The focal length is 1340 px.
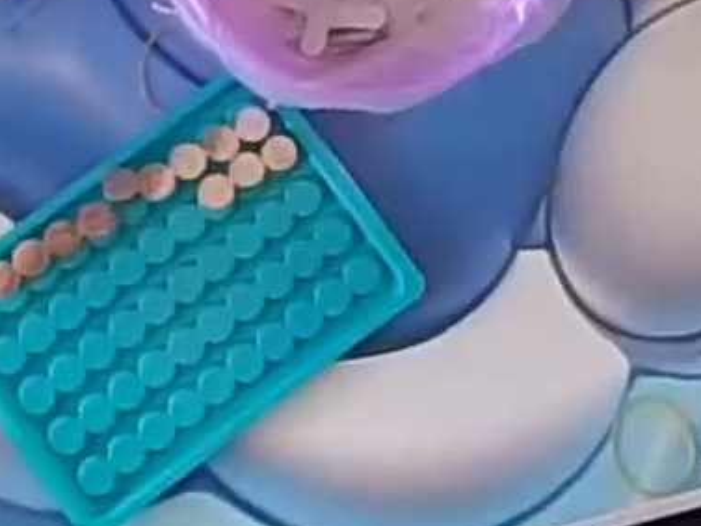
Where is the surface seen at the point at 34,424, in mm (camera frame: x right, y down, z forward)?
(-98, 50, 425)

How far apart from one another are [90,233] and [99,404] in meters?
0.054

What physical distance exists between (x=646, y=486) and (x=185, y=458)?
0.489 feet

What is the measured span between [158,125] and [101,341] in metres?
0.071

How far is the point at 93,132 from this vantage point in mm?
433

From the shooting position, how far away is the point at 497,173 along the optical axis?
1.442 feet

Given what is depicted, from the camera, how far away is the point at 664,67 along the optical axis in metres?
0.441

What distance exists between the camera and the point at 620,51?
44.1 cm

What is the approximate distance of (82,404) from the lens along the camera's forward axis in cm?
42.7

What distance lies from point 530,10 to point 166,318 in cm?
15.7

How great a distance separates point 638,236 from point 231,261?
5.28 inches

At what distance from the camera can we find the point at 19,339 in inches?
16.76

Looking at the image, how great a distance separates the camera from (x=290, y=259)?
43.0 centimetres

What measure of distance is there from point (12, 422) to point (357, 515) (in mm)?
113

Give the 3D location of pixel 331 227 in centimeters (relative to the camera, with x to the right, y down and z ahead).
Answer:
(-0.6, -1.2, 43.1)

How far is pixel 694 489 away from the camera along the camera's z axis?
1.446 ft

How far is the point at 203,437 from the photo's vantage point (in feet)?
1.414

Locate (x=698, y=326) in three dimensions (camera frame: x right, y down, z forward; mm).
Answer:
(114, 21, 441)
